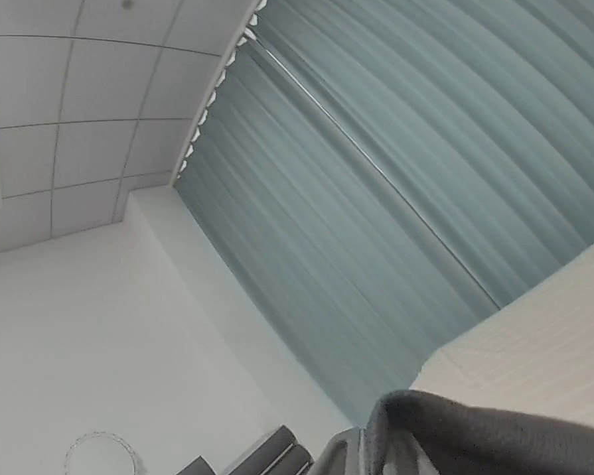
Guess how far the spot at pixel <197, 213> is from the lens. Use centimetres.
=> 322.3 centimetres
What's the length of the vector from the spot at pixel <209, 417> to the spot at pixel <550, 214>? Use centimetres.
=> 271.1 centimetres
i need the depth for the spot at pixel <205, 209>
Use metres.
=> 3.131 metres
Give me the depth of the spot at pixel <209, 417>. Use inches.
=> 98.7 inches
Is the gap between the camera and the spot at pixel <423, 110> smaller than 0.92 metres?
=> no
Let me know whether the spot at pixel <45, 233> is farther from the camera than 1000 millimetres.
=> yes
